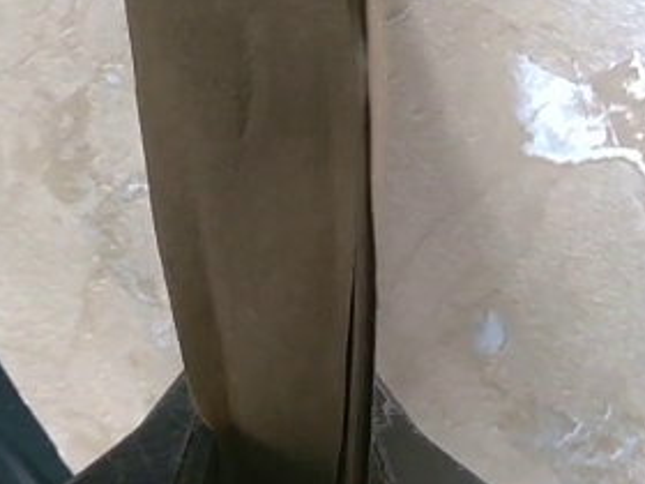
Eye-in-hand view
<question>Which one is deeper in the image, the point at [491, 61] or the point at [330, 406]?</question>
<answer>point at [491, 61]</answer>
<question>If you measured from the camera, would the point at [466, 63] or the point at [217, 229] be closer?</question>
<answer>point at [217, 229]</answer>
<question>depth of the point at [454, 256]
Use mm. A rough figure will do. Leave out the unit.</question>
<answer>189</answer>
